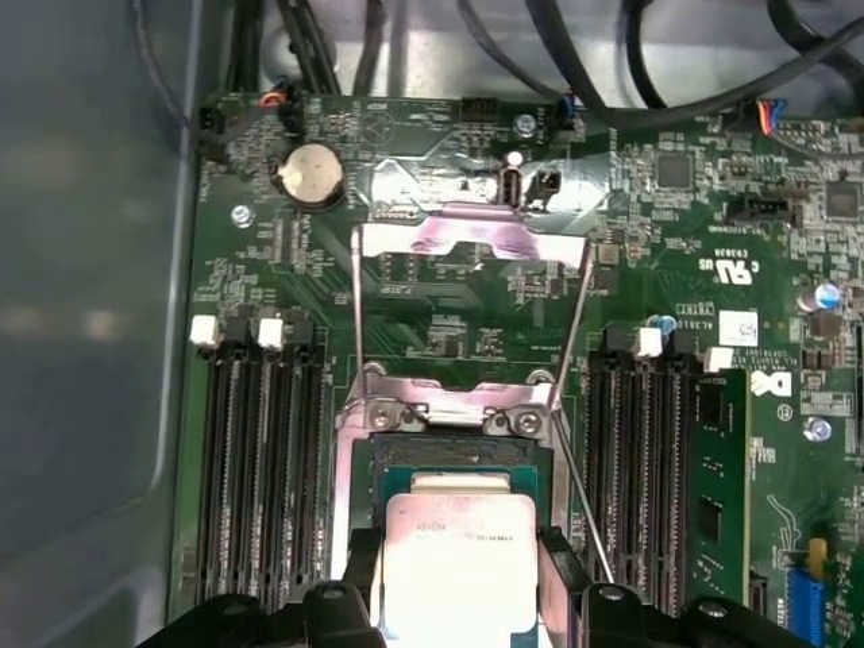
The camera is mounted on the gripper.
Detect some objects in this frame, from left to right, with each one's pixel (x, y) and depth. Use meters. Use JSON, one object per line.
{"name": "black cable", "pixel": [168, 97], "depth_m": 0.151}
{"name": "black RAM slot", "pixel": [219, 370], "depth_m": 0.173}
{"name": "black RAM slot", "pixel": [243, 423], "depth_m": 0.174}
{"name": "black RAM slot", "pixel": [276, 405], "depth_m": 0.174}
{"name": "black RAM slot", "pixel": [307, 393], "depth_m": 0.174}
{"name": "black cable", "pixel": [309, 74], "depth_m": 0.194}
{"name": "black cable", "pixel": [311, 29], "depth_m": 0.194}
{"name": "black cable", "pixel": [370, 62], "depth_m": 0.200}
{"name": "metal CPU socket bracket", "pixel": [377, 402], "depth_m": 0.172}
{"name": "black cable", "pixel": [470, 18], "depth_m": 0.134}
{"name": "black cable", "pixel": [567, 66], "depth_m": 0.146}
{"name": "black RAM slot", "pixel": [600, 411], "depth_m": 0.174}
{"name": "black RAM slot", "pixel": [628, 443], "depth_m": 0.173}
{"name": "black cable", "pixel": [633, 24], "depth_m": 0.193}
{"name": "black RAM slot", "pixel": [655, 516], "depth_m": 0.171}
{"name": "black RAM slot", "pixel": [686, 411], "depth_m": 0.171}
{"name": "green motherboard", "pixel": [710, 401], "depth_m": 0.161}
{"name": "blue connector", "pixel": [806, 596], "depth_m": 0.165}

